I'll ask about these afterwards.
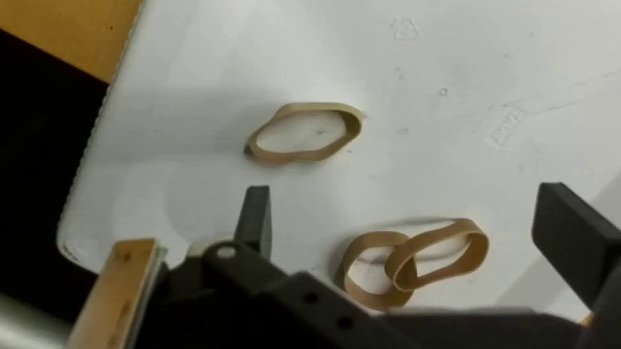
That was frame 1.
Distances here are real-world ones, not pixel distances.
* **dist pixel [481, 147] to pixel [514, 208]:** 38 mm
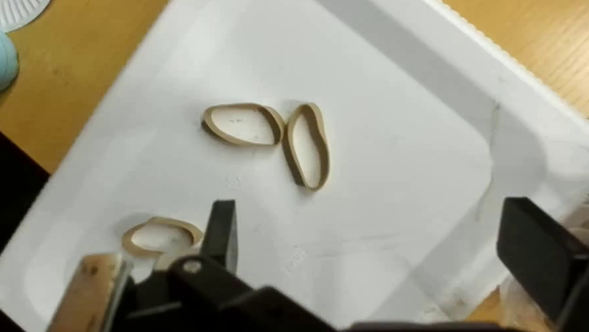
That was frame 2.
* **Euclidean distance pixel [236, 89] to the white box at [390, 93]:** 96 mm
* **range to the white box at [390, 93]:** 295 mm
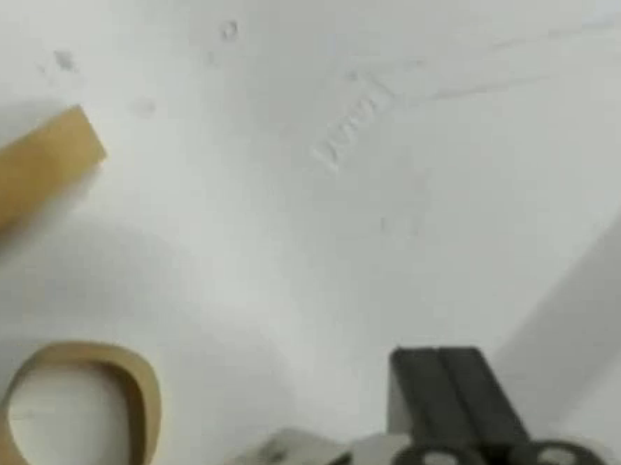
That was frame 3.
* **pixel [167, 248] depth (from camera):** 232 mm
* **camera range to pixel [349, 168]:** 229 mm
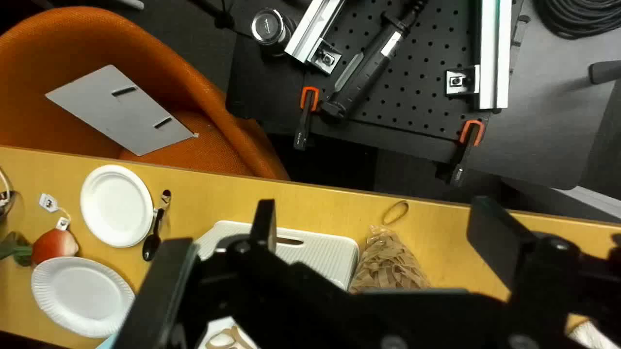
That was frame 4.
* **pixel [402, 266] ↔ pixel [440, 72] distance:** 311 mm
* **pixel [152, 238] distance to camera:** 732 mm
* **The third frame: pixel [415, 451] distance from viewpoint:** 127 mm
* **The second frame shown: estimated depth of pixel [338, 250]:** 314 mm
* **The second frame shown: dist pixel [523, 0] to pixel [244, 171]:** 295 mm
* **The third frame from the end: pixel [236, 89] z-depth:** 308 mm
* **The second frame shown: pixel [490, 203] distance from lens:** 295 mm
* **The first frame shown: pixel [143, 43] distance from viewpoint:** 209 mm
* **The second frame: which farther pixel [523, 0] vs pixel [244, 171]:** pixel [523, 0]
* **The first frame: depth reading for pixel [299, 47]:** 208 mm
